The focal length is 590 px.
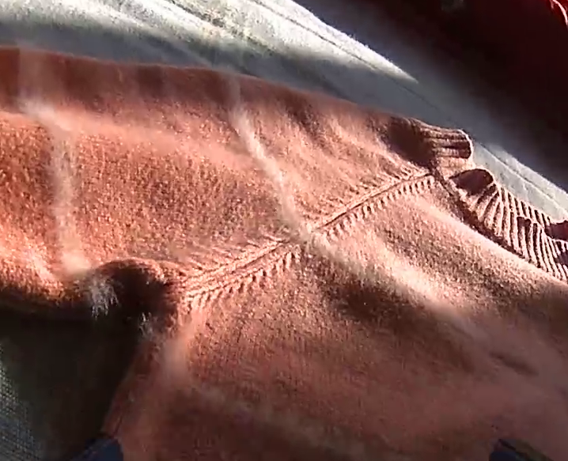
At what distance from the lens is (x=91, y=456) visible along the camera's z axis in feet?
0.378

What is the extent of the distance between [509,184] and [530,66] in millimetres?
230

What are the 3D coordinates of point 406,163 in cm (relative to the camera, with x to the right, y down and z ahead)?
(7.2, -4.1, 34.6)

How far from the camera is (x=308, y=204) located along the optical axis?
0.265m

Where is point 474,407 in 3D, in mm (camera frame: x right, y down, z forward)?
(82, 75, 236)

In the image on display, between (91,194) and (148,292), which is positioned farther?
(91,194)

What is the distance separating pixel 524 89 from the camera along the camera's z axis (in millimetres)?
601

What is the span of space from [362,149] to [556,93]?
0.394 m

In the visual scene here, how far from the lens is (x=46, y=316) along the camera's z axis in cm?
16.6

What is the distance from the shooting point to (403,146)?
1.180ft

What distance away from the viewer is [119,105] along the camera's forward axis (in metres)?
0.248

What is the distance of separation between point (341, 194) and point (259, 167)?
0.160 ft

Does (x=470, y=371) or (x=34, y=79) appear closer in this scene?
(x=34, y=79)

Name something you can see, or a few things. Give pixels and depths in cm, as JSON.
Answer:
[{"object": "sweater", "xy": [313, 323], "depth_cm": 21.9}]

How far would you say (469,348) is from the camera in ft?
0.866

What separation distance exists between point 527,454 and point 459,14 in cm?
53.4

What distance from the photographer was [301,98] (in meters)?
0.322
